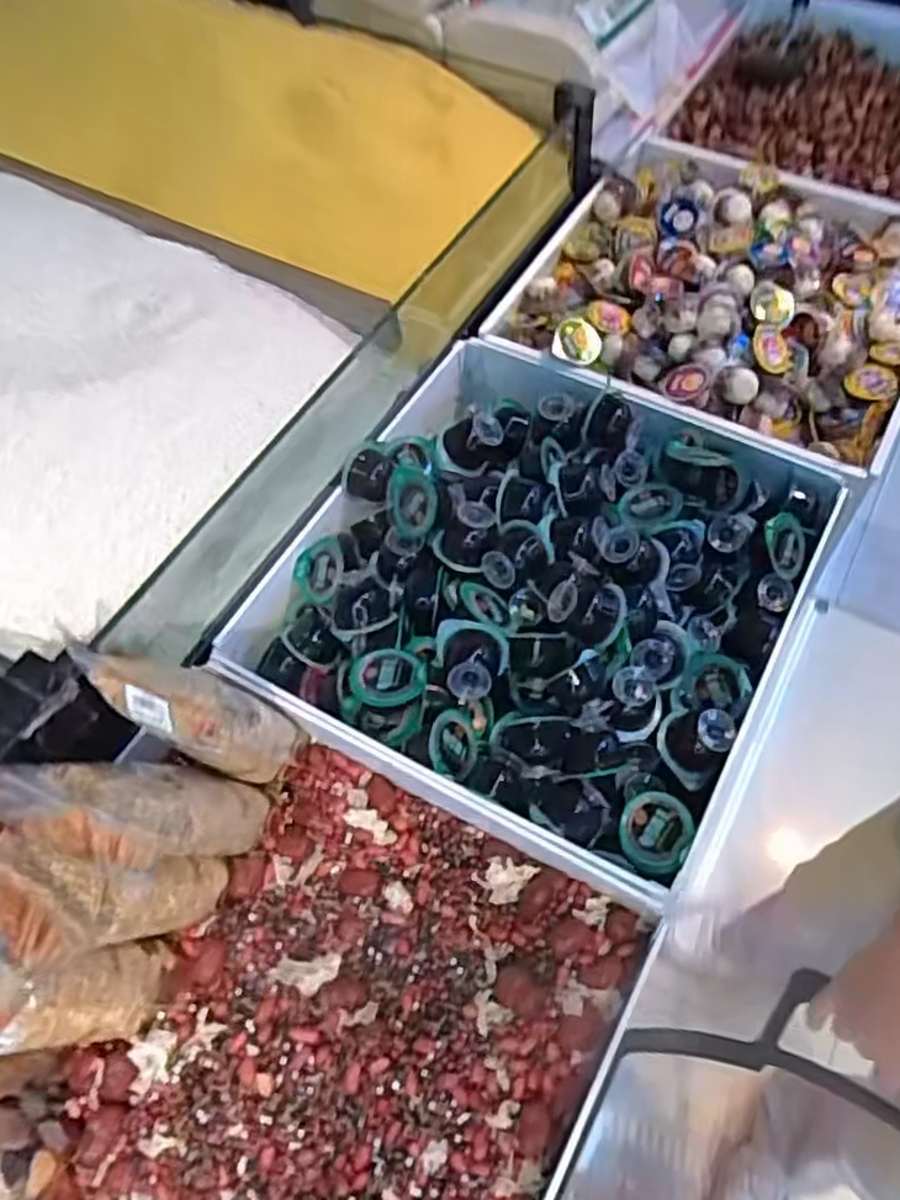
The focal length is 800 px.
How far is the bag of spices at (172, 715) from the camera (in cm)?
55.2
